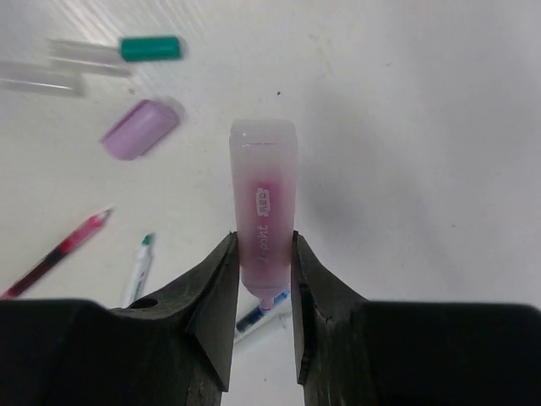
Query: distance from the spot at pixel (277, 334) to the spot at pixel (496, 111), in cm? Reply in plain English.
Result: The distance is about 23.8 centimetres.
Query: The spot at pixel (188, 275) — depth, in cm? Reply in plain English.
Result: About 9.7 centimetres.
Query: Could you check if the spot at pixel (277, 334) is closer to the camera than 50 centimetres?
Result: yes
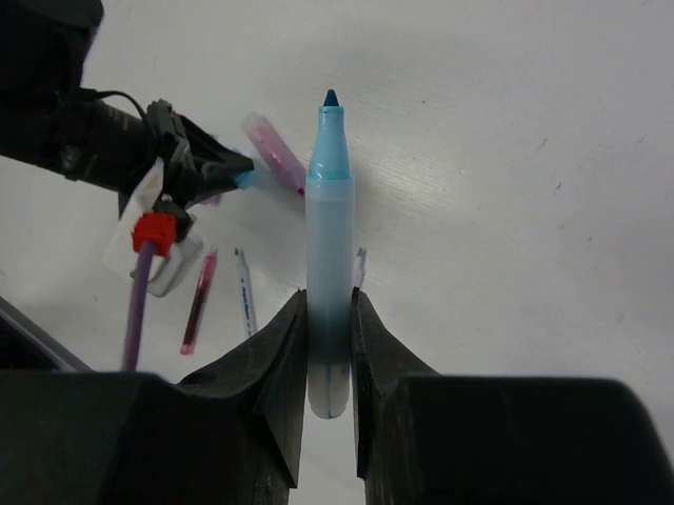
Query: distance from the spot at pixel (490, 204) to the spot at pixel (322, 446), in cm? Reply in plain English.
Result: The distance is about 26.0 centimetres.
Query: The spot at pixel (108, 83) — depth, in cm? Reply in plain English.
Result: About 51.7 centimetres.
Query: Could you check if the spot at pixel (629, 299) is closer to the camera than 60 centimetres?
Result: yes
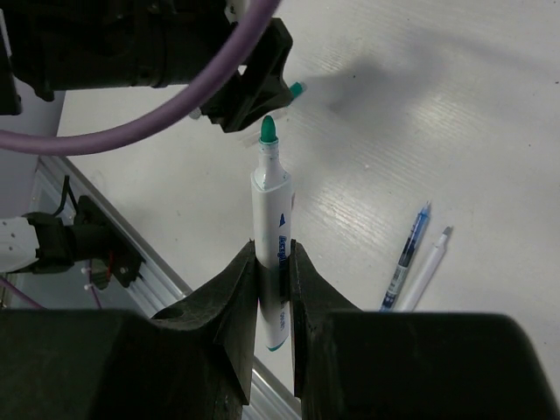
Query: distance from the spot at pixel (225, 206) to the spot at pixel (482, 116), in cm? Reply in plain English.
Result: The distance is about 30.7 centimetres.
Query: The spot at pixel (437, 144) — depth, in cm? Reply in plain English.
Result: About 30.9 centimetres.
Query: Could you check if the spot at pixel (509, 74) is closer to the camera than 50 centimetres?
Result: yes
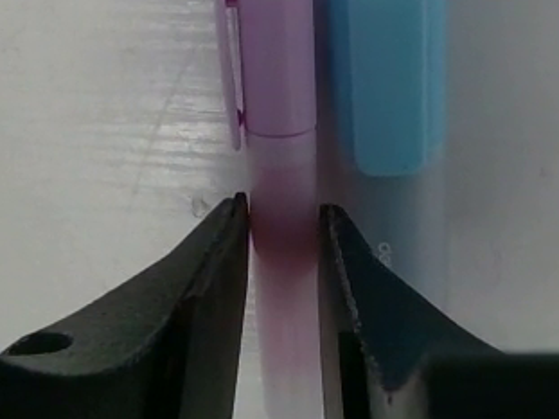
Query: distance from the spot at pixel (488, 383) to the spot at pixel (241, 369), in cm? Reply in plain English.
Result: The distance is about 16.0 centimetres.
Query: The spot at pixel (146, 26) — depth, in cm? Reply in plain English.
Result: About 14.9 centimetres.
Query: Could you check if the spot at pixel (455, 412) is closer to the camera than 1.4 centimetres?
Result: no
